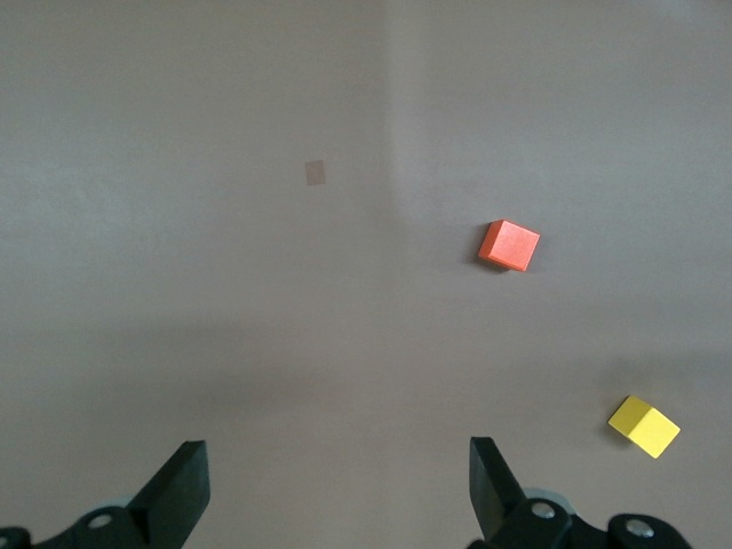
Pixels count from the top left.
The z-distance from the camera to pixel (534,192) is 57.1 cm.
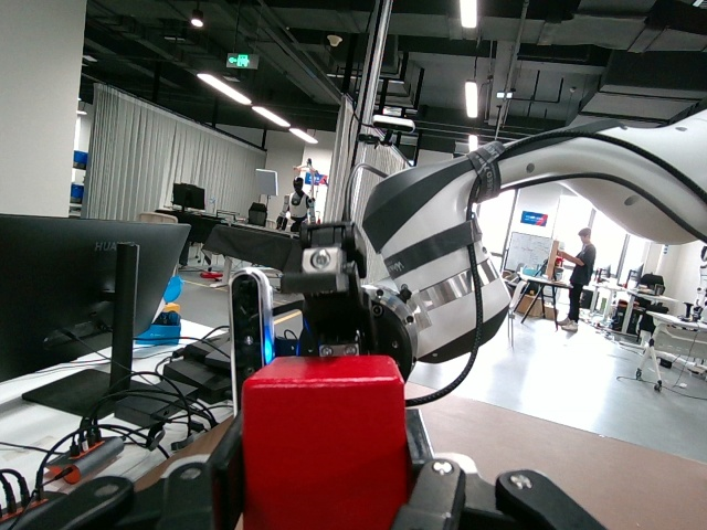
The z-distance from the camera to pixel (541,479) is 10.5 cm.
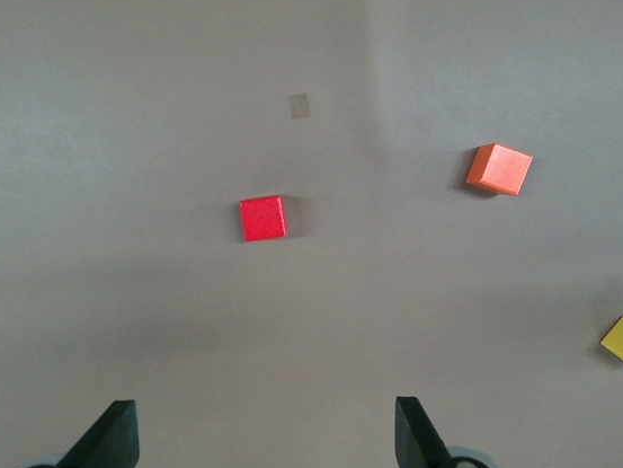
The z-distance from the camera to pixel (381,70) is 54.9 cm.
